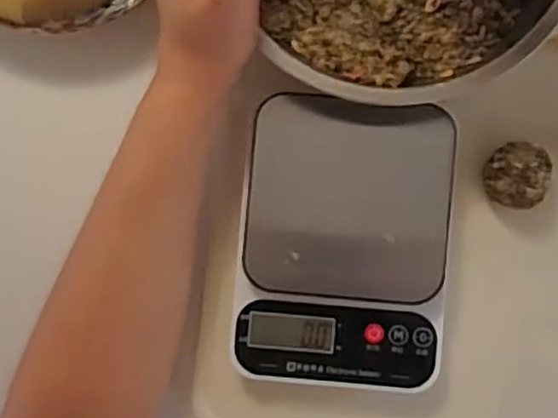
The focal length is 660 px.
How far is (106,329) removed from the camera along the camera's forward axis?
36.4 centimetres

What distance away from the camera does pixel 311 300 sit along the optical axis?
0.41 metres

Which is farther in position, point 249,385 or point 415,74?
point 249,385

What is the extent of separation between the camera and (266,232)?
1.303ft

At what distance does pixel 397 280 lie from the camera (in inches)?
15.56

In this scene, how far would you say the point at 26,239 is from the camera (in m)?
0.59

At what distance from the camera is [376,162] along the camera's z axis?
40.0cm

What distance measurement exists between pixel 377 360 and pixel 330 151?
5.23 inches

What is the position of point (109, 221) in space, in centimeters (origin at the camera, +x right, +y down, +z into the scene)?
(-9.4, 0.7, 36.4)

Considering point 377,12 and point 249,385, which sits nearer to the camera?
point 377,12

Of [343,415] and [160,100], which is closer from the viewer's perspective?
[160,100]

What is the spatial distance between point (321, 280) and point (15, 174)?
1.045ft

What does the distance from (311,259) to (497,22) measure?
17.6 cm

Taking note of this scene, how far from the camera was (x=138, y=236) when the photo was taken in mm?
372

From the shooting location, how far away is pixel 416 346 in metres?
0.40

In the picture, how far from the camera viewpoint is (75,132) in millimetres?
592

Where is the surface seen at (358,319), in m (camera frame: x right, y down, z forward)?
(0.050, 0.069, 0.407)

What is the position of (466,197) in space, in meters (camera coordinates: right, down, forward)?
(0.121, -0.007, 0.425)

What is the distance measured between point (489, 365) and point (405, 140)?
6.03 inches

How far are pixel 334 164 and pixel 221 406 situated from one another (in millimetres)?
175

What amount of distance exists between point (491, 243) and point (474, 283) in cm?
2.8
